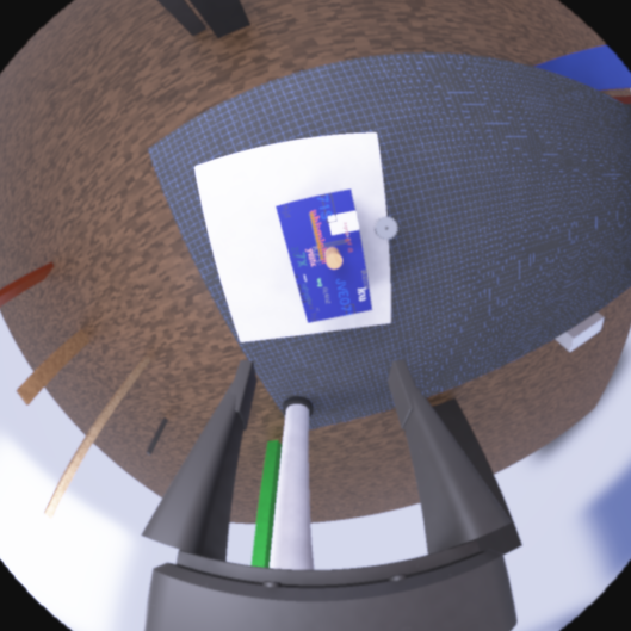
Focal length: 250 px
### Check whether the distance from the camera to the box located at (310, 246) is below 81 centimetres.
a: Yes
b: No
a

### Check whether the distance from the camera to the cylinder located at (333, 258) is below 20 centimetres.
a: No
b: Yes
a

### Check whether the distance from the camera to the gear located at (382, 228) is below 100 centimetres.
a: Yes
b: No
a

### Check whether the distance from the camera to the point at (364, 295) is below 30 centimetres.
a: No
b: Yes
a

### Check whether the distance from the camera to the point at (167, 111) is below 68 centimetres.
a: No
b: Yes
a

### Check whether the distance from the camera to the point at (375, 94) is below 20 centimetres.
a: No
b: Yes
a

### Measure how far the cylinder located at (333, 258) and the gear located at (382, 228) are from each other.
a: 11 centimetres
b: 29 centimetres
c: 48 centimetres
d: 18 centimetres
d

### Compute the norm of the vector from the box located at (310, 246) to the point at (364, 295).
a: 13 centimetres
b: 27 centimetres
a

